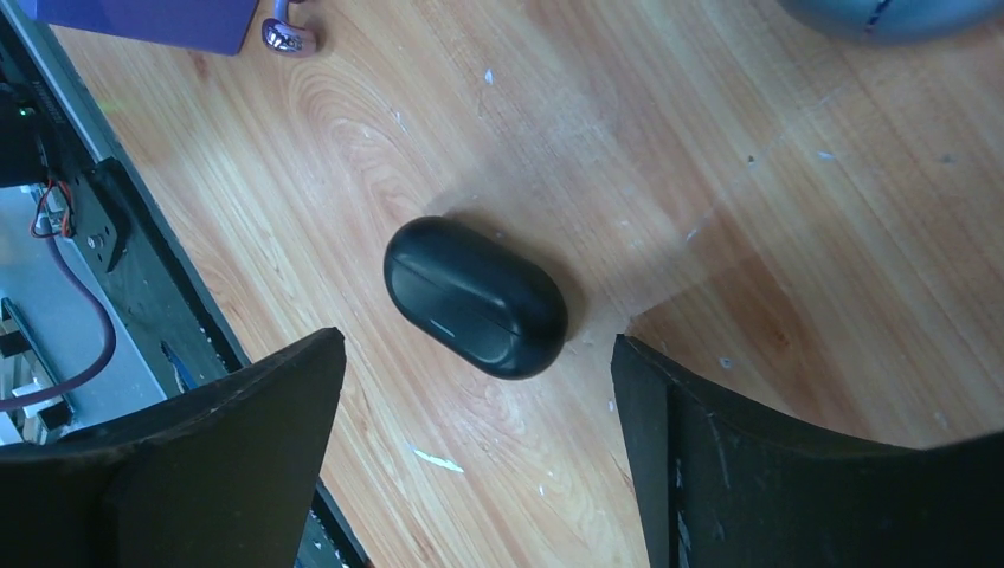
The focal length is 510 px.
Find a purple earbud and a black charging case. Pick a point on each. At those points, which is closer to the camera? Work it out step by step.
Purple earbud: pixel (290, 40), depth ≈ 17.1 cm
Black charging case: pixel (471, 292), depth ≈ 14.9 cm
Comparison: 14.9 < 17.1
Answer: black charging case
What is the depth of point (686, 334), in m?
0.139
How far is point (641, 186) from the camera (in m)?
0.132
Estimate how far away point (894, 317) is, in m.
0.110
